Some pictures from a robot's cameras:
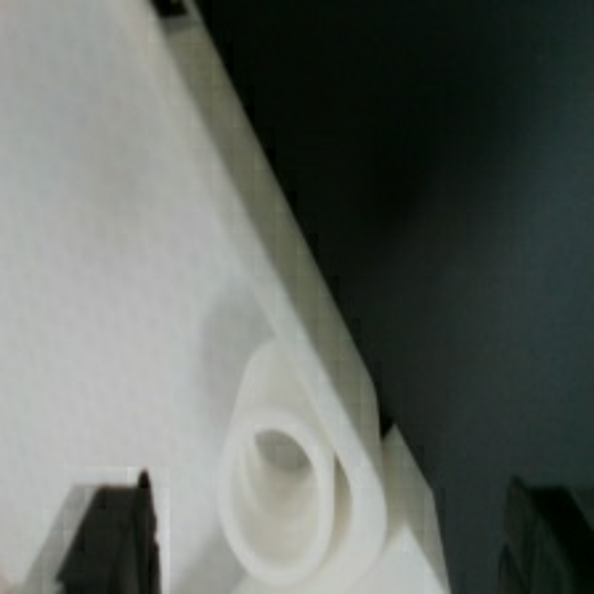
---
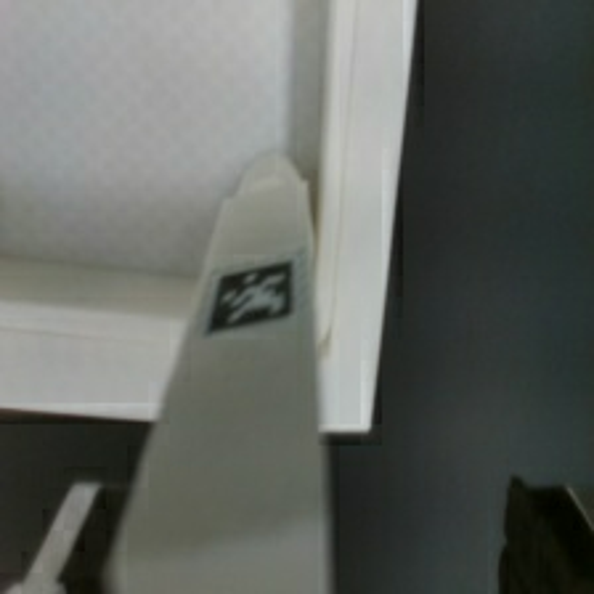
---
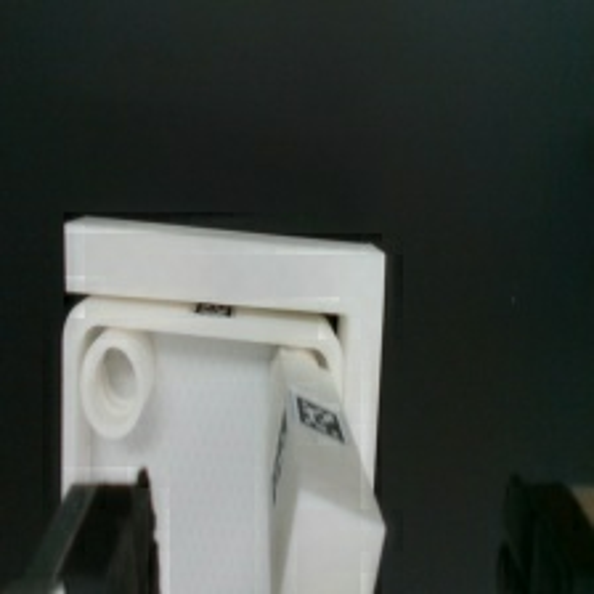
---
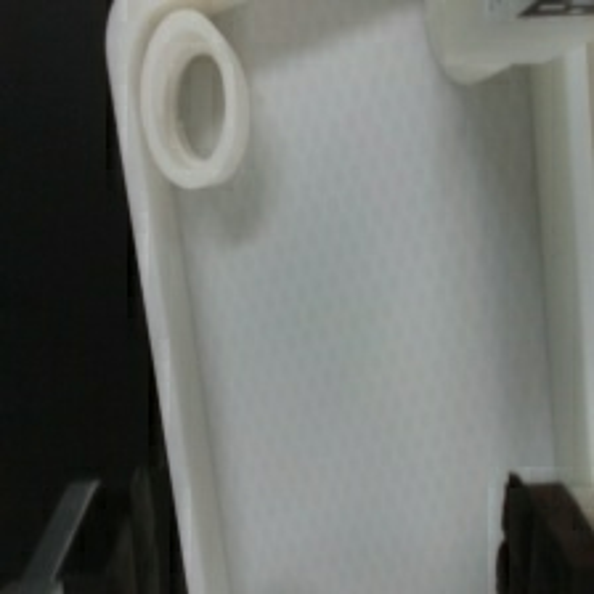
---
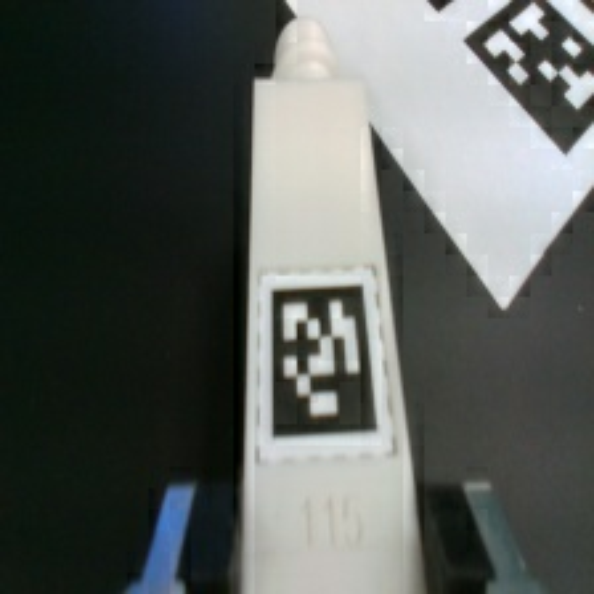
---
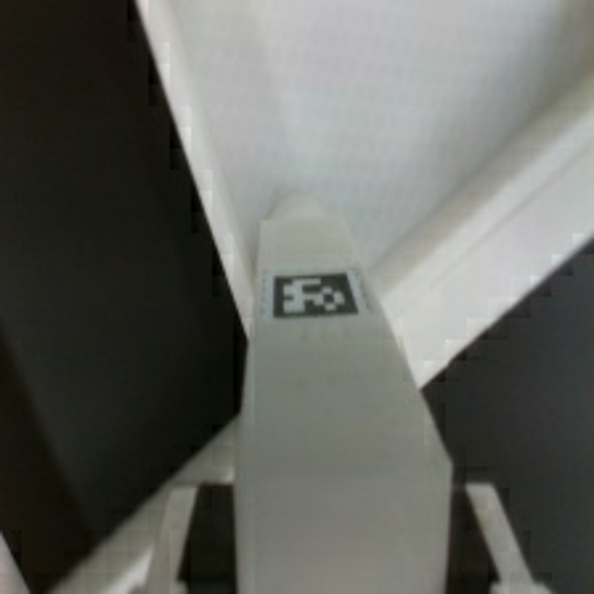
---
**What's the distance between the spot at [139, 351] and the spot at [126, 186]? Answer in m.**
0.041

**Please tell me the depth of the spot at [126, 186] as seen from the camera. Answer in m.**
0.177

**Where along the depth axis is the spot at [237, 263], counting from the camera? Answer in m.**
0.160

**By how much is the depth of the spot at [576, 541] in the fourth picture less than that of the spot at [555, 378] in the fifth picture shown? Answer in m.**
0.047

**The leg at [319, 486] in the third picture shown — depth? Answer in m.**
0.144

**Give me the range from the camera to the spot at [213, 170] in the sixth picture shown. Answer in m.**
0.160

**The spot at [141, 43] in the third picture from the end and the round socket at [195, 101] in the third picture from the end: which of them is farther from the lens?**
round socket at [195, 101] in the third picture from the end

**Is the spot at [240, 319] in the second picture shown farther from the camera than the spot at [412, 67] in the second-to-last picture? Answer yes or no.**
No.

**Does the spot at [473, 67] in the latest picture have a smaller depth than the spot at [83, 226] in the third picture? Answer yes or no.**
Yes.

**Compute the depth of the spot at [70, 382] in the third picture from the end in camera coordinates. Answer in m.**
0.184

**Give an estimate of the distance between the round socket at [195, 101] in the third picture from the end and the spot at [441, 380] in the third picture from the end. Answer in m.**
0.117

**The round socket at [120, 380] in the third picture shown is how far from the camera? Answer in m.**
0.247

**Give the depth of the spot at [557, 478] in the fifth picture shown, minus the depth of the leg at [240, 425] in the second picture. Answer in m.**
0.033

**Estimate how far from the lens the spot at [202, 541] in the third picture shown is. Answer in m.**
0.265

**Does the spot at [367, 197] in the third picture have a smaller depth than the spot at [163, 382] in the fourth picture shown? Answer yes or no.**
No.

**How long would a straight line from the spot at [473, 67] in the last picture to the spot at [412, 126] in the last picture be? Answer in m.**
0.030

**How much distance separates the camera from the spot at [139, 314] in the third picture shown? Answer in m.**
0.224

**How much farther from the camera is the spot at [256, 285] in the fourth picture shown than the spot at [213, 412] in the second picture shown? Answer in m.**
0.093

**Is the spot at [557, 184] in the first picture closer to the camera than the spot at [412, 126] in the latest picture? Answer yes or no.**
Yes.

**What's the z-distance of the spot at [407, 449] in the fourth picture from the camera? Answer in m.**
0.174

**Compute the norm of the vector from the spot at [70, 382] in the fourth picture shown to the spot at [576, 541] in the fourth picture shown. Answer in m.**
0.186

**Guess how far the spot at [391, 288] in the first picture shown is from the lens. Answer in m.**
0.133

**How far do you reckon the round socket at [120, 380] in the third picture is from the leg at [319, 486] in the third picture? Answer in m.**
0.153

